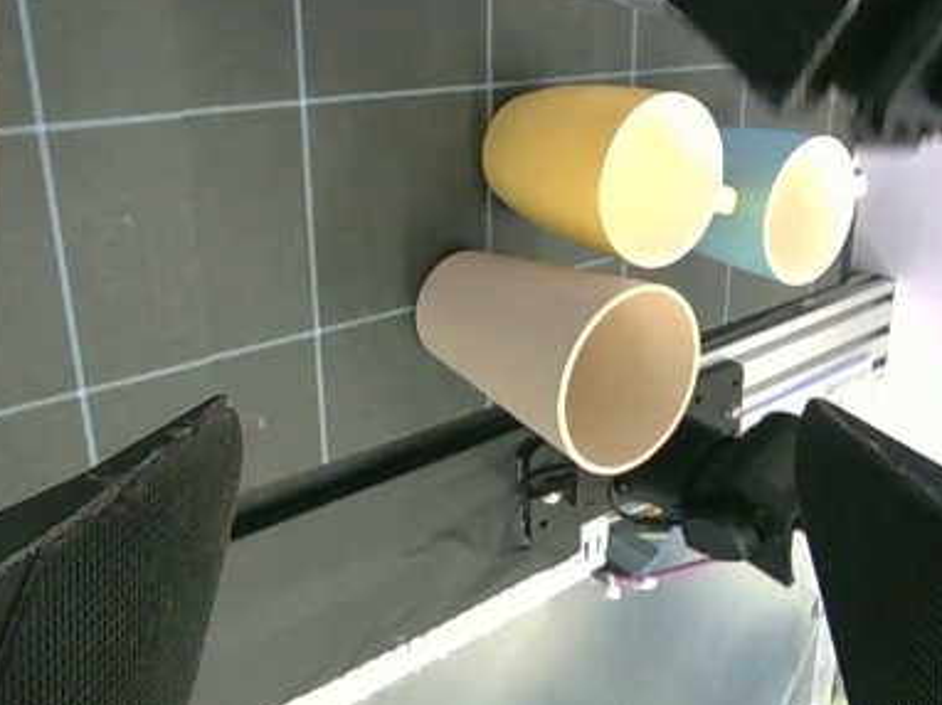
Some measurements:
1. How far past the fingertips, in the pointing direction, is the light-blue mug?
303 millimeters forward.
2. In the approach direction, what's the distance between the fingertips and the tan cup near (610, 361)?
Estimated 201 millimeters.
